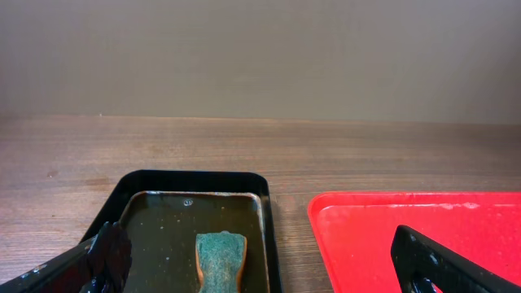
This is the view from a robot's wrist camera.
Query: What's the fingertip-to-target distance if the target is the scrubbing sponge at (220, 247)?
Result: It measures 18.1 centimeters.
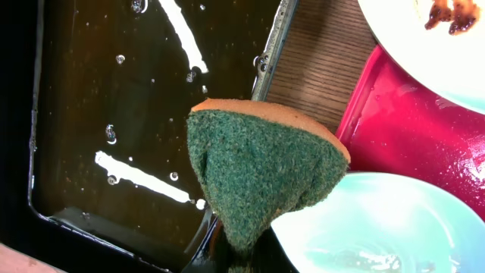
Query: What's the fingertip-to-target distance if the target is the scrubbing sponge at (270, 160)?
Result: It measures 3.7 centimeters.
